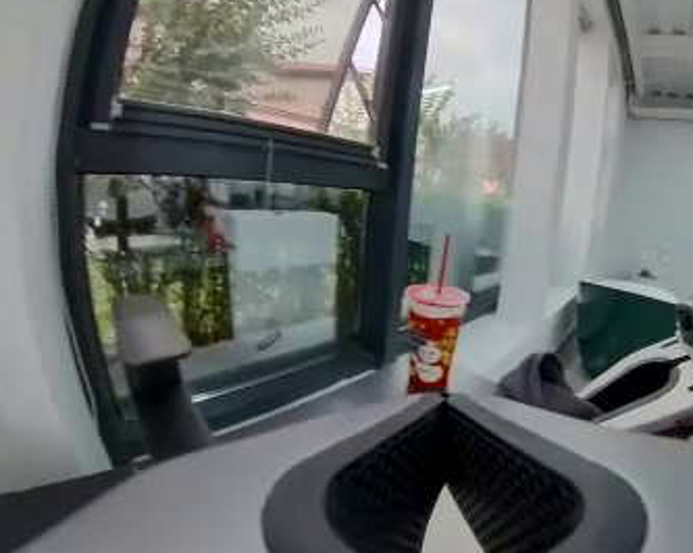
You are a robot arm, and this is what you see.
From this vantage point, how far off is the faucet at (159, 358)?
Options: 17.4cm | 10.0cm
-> 17.4cm
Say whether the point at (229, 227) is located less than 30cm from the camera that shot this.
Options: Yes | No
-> No
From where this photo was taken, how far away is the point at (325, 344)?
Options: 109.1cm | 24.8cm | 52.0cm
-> 109.1cm
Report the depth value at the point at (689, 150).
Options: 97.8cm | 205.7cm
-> 205.7cm
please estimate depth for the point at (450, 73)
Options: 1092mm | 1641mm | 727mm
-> 1092mm
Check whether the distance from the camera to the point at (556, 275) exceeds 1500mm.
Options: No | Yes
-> Yes
